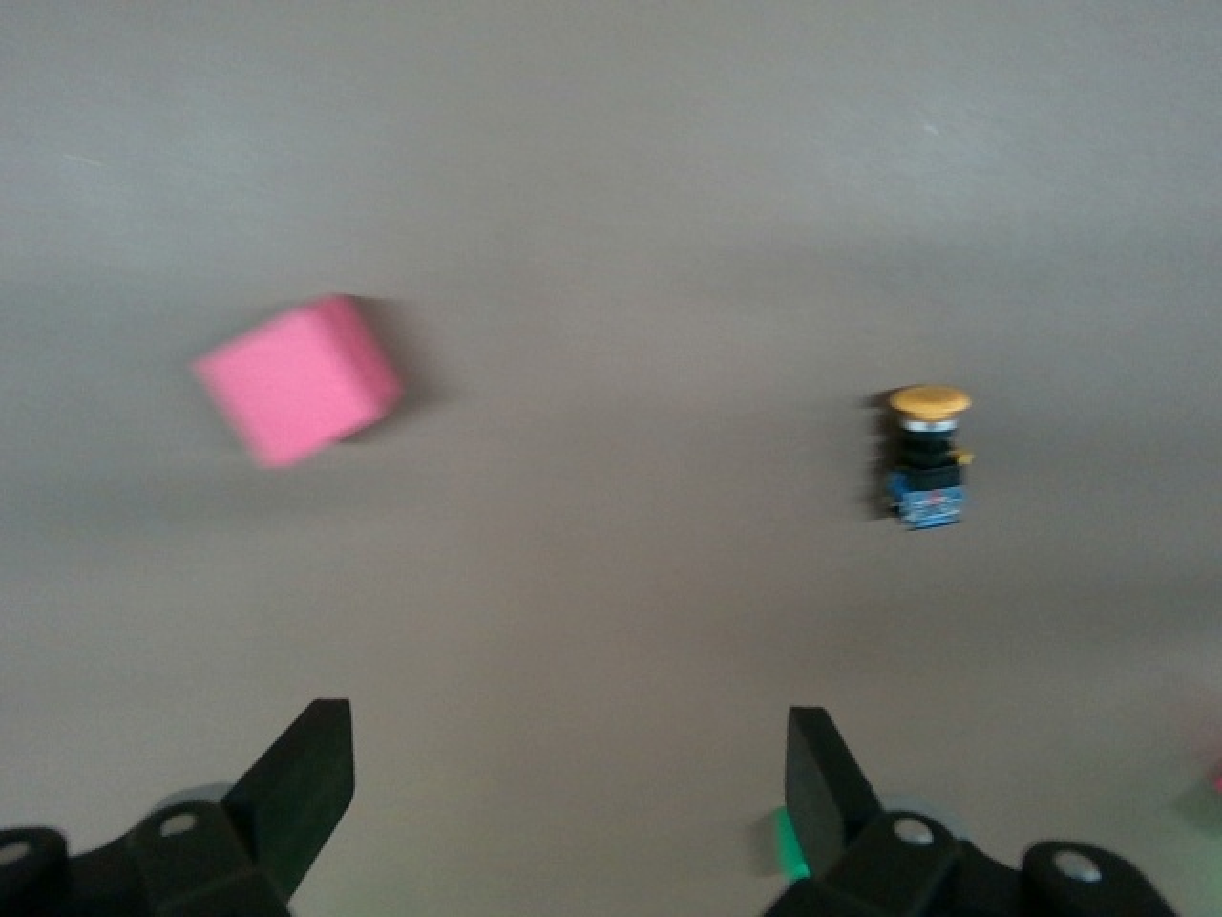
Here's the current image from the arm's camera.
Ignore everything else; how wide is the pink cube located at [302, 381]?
About 3.1 inches across.
